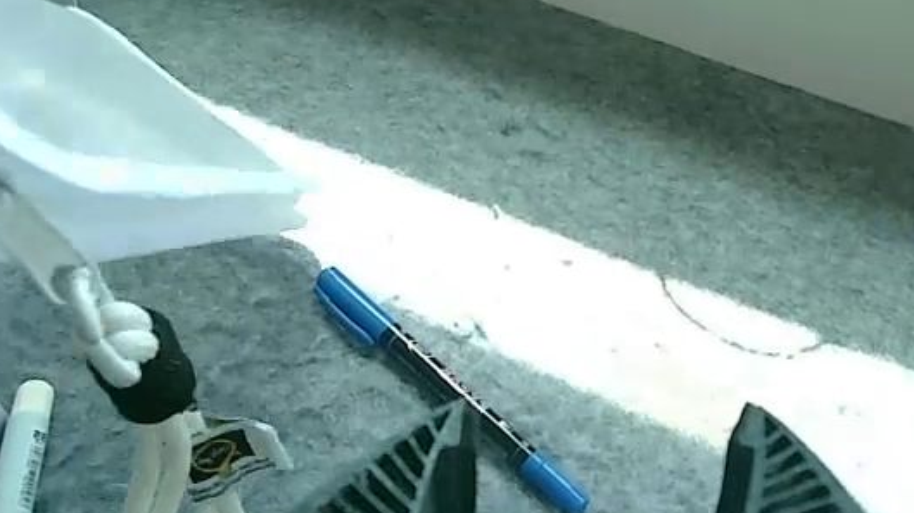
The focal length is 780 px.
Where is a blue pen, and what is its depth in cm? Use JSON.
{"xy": [360, 315], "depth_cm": 30.2}
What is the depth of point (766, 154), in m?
0.432
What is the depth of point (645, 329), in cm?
33.3
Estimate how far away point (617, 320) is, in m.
0.334
